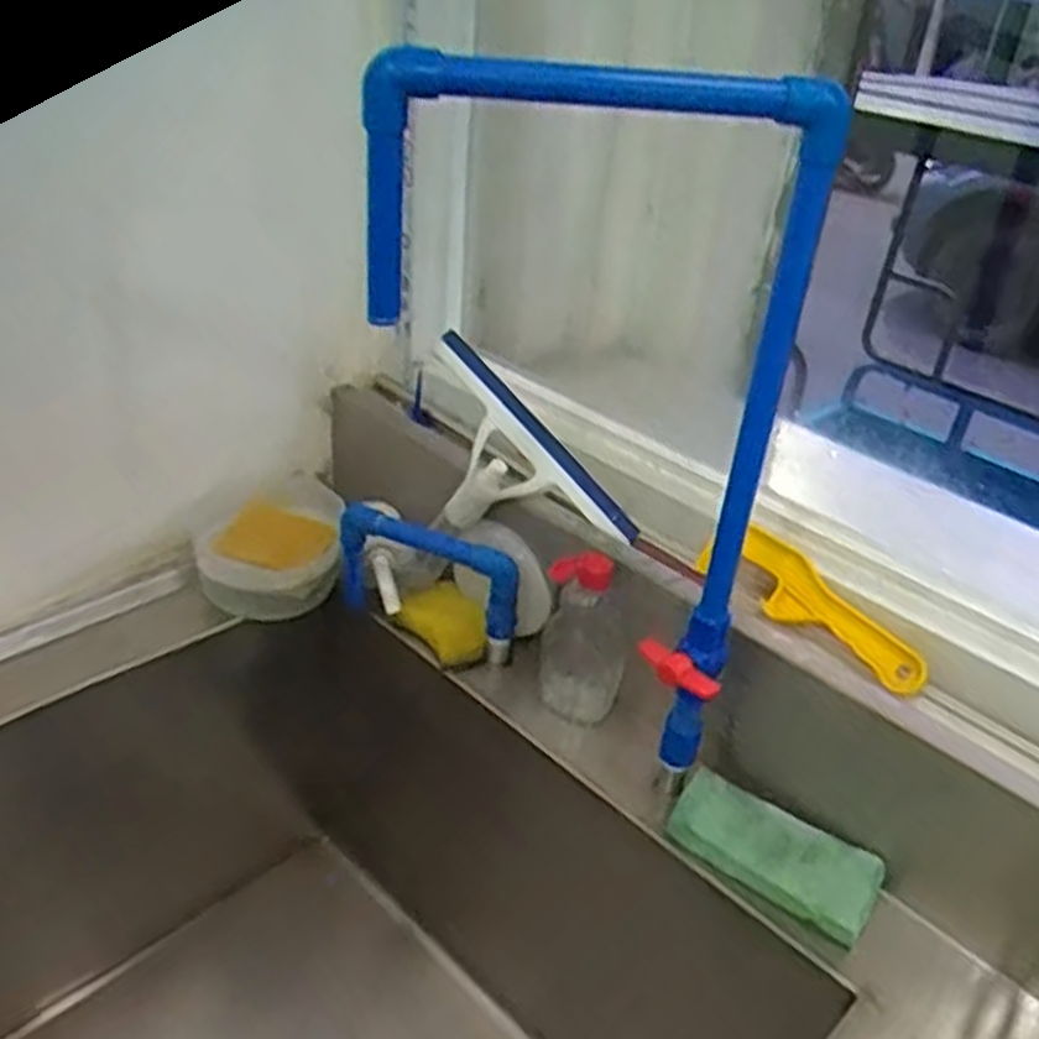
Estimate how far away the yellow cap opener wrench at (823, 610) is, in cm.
77.5
